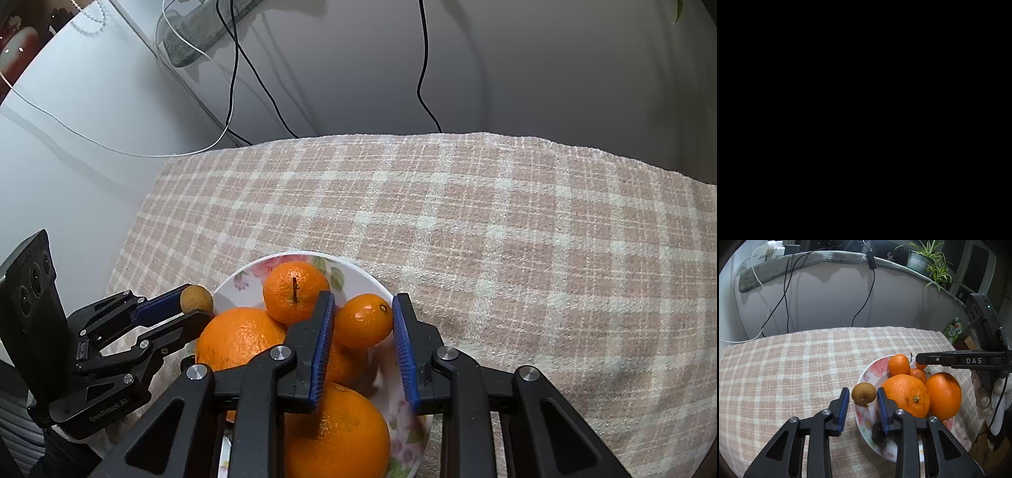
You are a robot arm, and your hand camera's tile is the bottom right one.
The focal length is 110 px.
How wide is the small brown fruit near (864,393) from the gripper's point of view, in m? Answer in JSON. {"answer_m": 0.026}
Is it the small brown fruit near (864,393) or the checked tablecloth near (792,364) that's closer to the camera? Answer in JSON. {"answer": "small brown fruit"}
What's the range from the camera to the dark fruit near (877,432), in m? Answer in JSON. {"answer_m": 0.102}
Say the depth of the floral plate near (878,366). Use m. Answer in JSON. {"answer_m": 0.177}
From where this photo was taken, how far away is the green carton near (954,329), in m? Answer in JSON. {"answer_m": 0.593}
